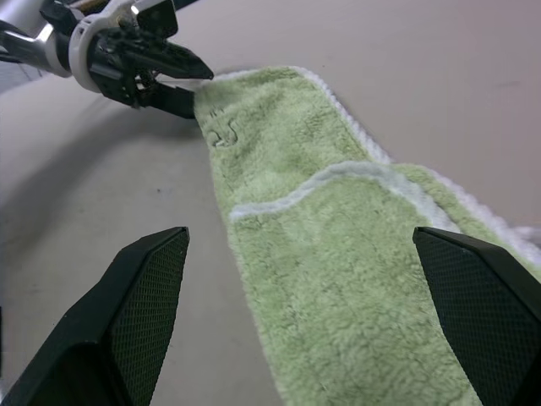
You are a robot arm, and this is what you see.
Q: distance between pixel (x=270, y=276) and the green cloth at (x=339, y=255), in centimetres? Straight line: 4.1 centimetres.
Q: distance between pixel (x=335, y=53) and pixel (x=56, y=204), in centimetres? Straight line: 31.4 centimetres.
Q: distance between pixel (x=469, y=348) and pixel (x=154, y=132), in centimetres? Straight line: 32.6 centimetres.
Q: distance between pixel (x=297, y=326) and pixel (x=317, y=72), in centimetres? Straight line: 25.7 centimetres.
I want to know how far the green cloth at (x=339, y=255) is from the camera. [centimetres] Maybe 18.7 centimetres.
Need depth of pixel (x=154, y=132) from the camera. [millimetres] I'd estimate 338 millimetres.
